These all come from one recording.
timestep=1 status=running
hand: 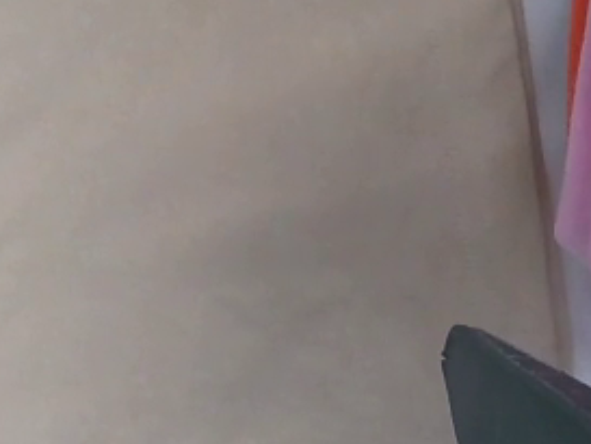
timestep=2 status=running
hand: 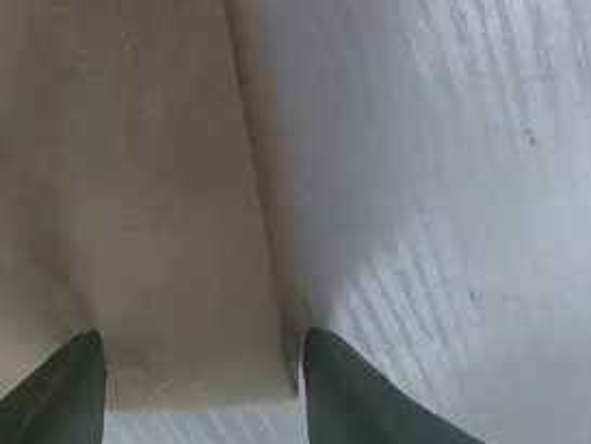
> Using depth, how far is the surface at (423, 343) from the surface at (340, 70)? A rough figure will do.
Roughly 0.05 m
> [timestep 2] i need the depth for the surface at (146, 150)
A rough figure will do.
Roughly 0.13 m
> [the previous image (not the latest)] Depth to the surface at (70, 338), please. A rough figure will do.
Roughly 0.28 m
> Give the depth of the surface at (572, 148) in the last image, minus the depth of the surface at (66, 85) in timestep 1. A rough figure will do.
-0.14 m
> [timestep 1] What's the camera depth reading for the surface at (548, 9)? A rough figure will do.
Roughly 0.24 m
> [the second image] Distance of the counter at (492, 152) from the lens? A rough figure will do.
Roughly 0.13 m
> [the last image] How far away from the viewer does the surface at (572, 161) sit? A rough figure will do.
Roughly 0.14 m
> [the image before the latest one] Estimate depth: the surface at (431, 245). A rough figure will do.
Roughly 0.25 m
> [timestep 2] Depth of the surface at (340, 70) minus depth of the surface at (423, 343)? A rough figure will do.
Roughly -0.03 m
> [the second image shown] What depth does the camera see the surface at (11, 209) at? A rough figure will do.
Roughly 0.14 m
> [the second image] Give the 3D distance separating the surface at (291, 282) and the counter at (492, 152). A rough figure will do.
Roughly 0.04 m
